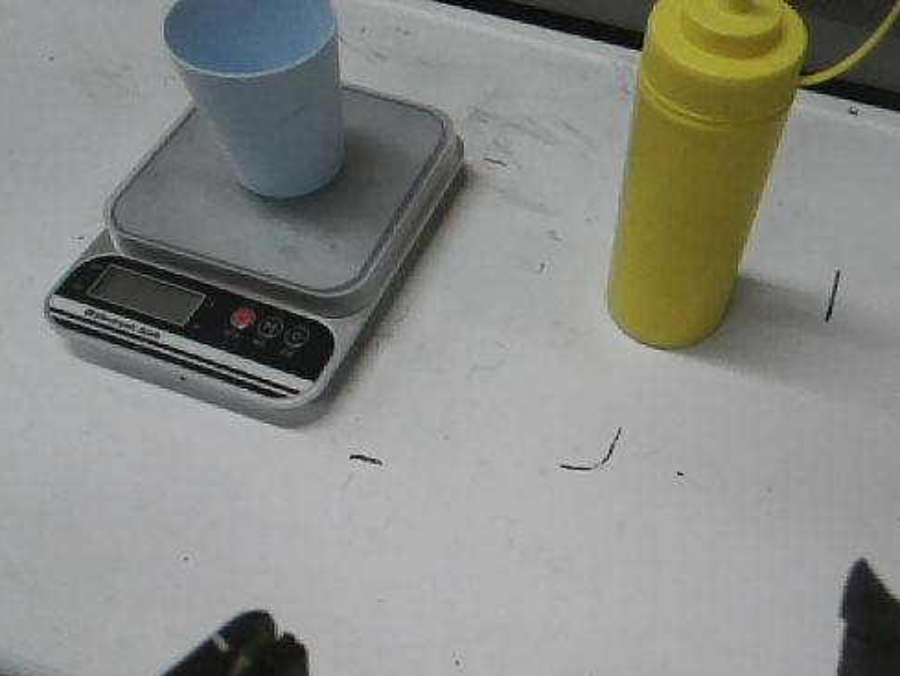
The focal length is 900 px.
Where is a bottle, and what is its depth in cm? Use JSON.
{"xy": [720, 63], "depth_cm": 33.2}
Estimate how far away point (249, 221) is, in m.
0.45
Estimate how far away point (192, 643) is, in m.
0.37
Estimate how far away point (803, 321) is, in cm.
48.3
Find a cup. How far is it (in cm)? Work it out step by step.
Pixel: (278, 120)
Endpoints: (194, 101), (339, 92)
Apparent span = √((339 − 194)² + (101 − 92)²) = 145 px
Real span ≈ 6.3 cm
Distance = focal length × real span / apparent span = 900 × 6.3 / 145 = 39.1 cm
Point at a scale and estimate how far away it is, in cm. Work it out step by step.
Pixel: (229, 295)
Endpoints: (144, 161), (382, 310)
Apparent span = √((382 − 144)² + (310 − 161)²) = 281 px
Real span ≈ 14.9 cm
Distance = focal length × real span / apparent span = 900 × 14.9 / 281 = 47.7 cm
